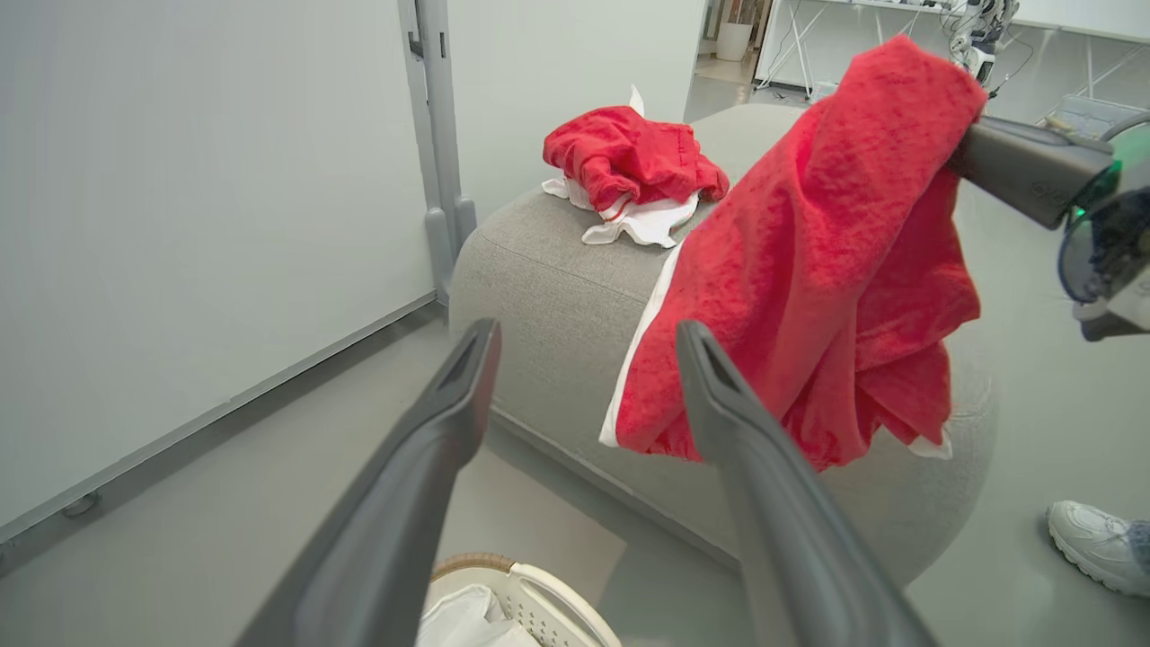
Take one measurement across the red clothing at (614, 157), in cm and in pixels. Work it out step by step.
Actual size ≈ 16.2 cm
Endpoints: (549, 163), (699, 150)
Size in pixels = √((699 - 549)² + (163 - 150)²) = 151 px
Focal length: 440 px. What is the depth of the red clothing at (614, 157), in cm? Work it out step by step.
Distance = focal length × actual size / size in pixels = 440 × 16.2 / 151 = 47.2 cm
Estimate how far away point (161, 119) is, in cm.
42.4
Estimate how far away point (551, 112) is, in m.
0.91
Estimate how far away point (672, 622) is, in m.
0.47
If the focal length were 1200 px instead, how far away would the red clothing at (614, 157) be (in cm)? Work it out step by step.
Distance = focal length × actual size / size in pixels = 1200 × 16.2 / 151 = 128.7 cm
